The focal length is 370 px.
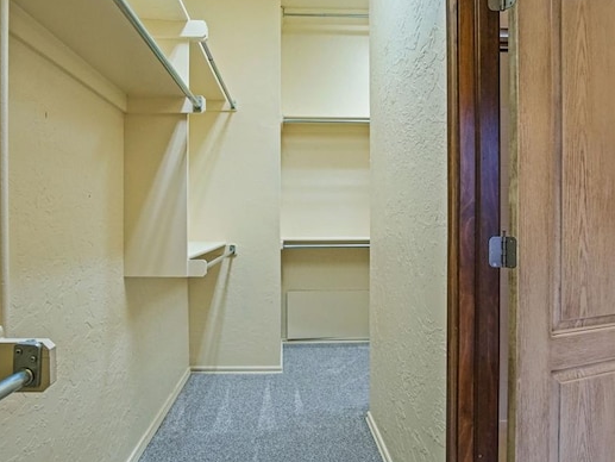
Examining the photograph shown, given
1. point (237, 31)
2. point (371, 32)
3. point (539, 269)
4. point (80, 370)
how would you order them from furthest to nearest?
1. point (237, 31)
2. point (371, 32)
3. point (80, 370)
4. point (539, 269)

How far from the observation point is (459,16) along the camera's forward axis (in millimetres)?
1032

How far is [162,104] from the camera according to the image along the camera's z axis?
1.60 metres

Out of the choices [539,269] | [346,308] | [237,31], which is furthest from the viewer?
[346,308]

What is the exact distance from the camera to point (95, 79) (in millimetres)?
1295

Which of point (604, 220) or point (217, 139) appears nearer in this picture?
point (604, 220)

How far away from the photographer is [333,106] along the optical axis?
3.31 meters

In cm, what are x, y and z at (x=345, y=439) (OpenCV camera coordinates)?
(19, 104, 188)

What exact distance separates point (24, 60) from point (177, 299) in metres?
1.69

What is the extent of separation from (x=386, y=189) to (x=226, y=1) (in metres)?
1.96

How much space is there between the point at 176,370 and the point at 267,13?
2.52 m

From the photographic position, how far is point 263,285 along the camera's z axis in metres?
2.70

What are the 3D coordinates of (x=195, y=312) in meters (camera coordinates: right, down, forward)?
(-0.81, 0.59, 2.67)

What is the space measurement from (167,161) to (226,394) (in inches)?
59.5

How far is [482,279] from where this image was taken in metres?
1.05

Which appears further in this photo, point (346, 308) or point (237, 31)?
point (346, 308)

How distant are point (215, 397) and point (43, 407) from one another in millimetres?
1359

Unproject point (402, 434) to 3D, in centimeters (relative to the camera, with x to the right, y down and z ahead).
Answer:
(37, 80, 148)

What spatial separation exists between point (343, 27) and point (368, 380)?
2.89 m

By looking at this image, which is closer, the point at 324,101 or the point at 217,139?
the point at 217,139

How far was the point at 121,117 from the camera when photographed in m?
1.59

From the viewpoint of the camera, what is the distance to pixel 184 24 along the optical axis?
63.6 inches

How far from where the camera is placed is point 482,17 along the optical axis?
1.03m
